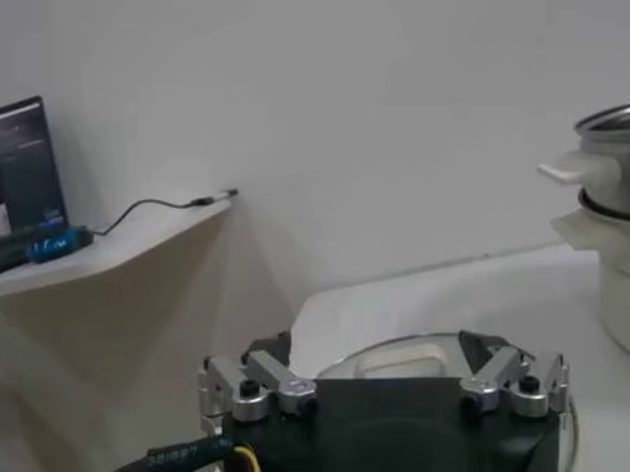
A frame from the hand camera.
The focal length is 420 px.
Question: Going by depth from the camera, is point (x=388, y=336) the nearer one relative to point (x=250, y=177)?
Options: Yes | No
Answer: Yes

Question: Next: depth of point (x=69, y=394) minus depth of point (x=321, y=234).
Options: 16.2 cm | 23.6 cm
Answer: 23.6 cm

Question: For this image, determine the depth of point (x=59, y=204).
Options: 80.6 cm | 53.1 cm
Answer: 80.6 cm

Question: Estimate how far from the lens point (x=356, y=212) is.
Options: 126.4 cm | 75.4 cm
Answer: 75.4 cm

Question: What depth would a depth sensor at the camera report for point (x=300, y=266)?
Options: 21.0 cm | 80.5 cm | 10.7 cm | 41.1 cm
Answer: 80.5 cm

